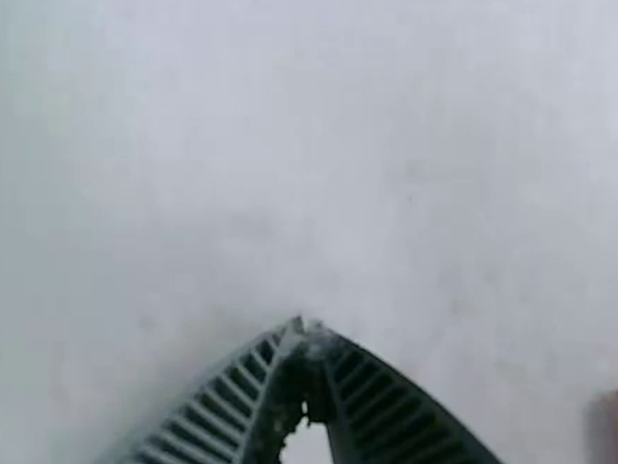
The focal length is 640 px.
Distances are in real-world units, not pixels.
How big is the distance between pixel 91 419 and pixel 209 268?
0.041 meters

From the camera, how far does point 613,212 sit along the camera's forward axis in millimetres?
142

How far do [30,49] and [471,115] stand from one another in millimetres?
100

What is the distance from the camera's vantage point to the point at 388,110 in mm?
143

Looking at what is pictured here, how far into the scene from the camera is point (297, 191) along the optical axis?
143 mm

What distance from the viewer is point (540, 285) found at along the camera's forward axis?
0.141 meters

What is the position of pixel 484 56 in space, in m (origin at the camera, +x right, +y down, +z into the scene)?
(0.040, -0.040, 0.143)

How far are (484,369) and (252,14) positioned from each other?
0.309 feet

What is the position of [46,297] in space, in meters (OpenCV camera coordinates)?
(-0.057, 0.014, 0.142)

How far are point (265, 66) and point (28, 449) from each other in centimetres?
9.9

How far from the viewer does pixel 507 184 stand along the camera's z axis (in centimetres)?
14.2

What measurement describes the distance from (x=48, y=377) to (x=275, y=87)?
0.081 metres

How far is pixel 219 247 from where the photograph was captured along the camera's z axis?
5.60 inches

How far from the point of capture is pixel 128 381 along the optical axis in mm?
142

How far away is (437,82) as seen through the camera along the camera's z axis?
143 millimetres

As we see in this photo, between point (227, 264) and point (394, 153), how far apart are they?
4.5cm

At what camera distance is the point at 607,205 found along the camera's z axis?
0.142 metres

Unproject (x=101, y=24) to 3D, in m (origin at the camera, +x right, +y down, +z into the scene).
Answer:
(-0.046, -0.046, 0.143)
